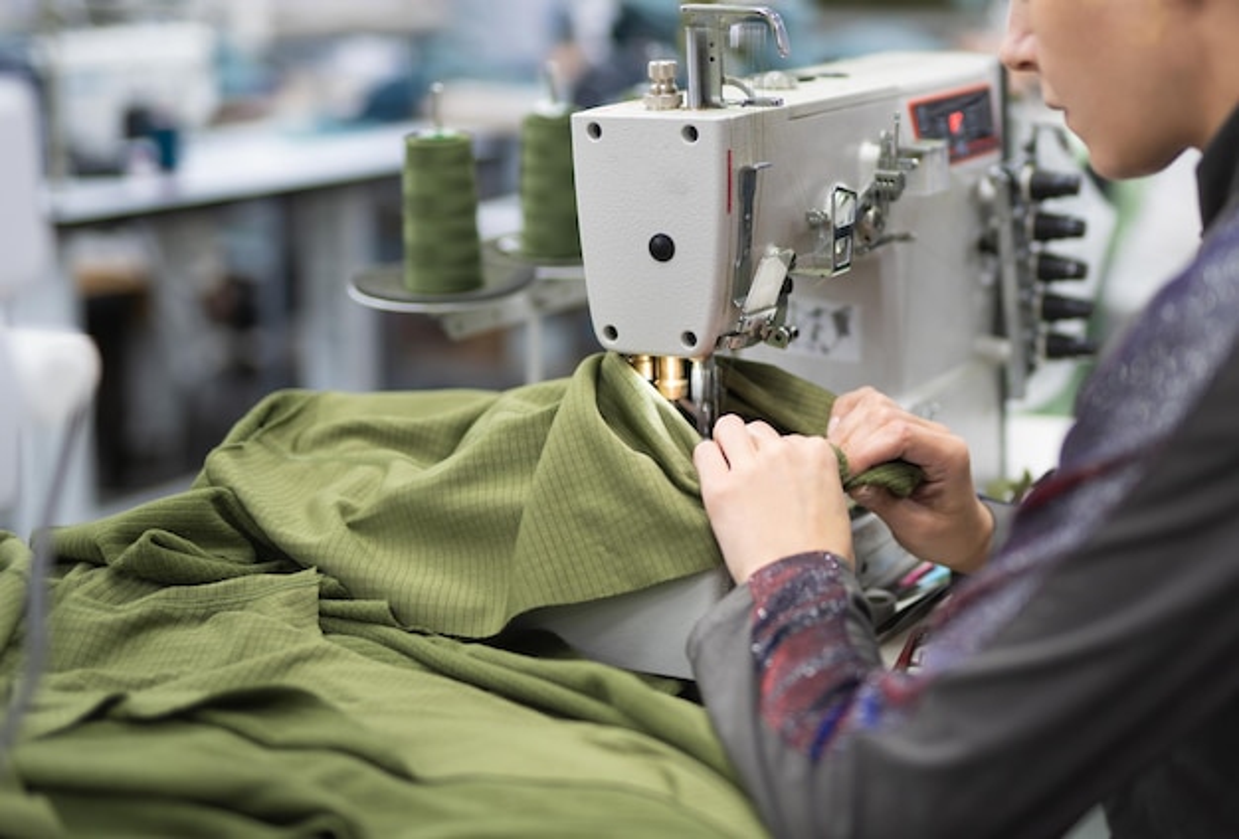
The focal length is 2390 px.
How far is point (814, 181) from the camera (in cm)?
162.4
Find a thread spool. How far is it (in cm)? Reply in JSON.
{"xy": [549, 177], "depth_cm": 222.3}
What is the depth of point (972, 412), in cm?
193.5
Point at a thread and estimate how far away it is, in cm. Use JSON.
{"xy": [440, 214], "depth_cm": 210.7}
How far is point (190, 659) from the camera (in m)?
1.404
